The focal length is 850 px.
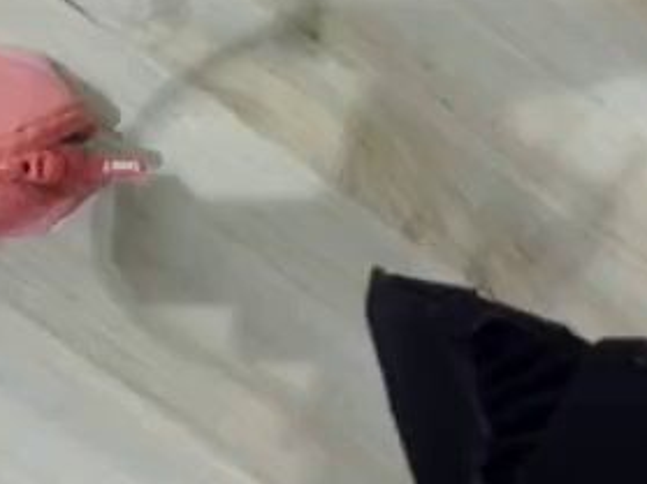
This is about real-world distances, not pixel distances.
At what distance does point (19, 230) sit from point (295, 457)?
172mm

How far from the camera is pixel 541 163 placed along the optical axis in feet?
1.27

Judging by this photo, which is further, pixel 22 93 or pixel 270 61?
pixel 270 61

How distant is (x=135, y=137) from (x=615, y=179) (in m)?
0.21

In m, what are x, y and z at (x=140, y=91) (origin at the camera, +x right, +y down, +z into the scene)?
(-0.081, -0.067, 0.370)

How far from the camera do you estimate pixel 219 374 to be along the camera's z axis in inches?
15.73

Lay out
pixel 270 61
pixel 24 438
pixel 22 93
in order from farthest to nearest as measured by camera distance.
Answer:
pixel 24 438, pixel 270 61, pixel 22 93

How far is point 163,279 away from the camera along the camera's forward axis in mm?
388

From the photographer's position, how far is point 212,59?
0.37 metres

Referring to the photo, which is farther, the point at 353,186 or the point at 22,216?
the point at 353,186

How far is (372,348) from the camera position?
15.79 inches

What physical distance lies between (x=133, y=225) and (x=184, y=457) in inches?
4.61

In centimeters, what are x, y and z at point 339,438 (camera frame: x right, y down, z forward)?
(0.7, 9.3, 41.0)

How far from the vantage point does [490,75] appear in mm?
379

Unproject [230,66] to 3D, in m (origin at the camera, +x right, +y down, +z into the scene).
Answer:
(-0.041, -0.077, 0.370)

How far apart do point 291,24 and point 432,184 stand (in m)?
0.09

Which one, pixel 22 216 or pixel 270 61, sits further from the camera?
pixel 270 61

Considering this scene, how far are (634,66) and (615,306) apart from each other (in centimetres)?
10.5

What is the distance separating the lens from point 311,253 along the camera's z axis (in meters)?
0.39

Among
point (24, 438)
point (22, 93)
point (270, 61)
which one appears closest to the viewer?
point (22, 93)

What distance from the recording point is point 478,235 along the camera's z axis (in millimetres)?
394

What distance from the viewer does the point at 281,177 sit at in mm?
382

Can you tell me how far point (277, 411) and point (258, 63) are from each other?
0.532 ft
